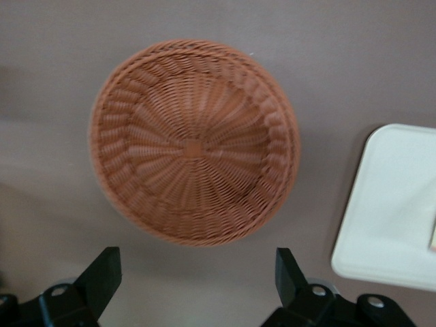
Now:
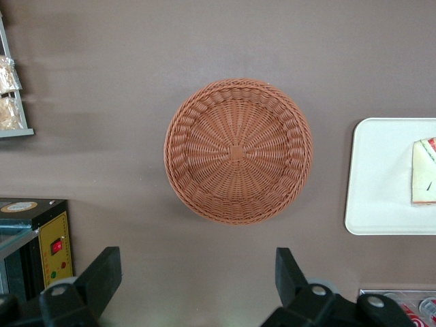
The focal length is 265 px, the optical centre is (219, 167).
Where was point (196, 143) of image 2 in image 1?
[141, 128]
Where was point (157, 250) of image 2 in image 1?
[91, 253]
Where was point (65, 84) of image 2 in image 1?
out of view
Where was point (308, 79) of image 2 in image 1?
[311, 54]
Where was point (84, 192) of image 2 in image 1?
[0, 171]
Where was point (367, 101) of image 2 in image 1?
[395, 98]
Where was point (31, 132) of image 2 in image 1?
out of view
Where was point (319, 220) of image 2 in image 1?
[298, 249]
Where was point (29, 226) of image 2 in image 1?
out of view
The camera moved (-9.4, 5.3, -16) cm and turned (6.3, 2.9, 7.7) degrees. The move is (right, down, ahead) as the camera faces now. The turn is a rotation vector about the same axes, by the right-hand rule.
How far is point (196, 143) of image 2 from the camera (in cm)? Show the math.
Match in image 1: (141, 128)
Lens distortion: small
With the camera's turn undone = (141, 128) rotated by (-6.3, -2.9, -7.7) degrees = (124, 169)
Disparity in x = 124 - 196 = -72 px
Pixels from centre = 124 - 219 = -95 px
Depth = (focal length * move right - pixels from centre * move ahead) / disparity = (265 * (-9.4) - (-95) * (-16)) / (-72) = (-2491 - 1520) / (-72) = -4011 / (-72) = 55.7 cm
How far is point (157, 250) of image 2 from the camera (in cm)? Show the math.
Match in image 1: (91, 253)
Lens distortion: small
With the camera's turn undone = (91, 253) rotated by (-6.3, -2.9, -7.7) degrees = (83, 308)
Disparity in x = 83 - 157 = -74 px
Pixels from centre = 83 - 219 = -136 px
Depth = (focal length * move right - pixels from centre * move ahead) / disparity = (265 * (-9.4) - (-136) * (-16)) / (-74) = (-2491 - 2176) / (-74) = -4667 / (-74) = 63.1 cm
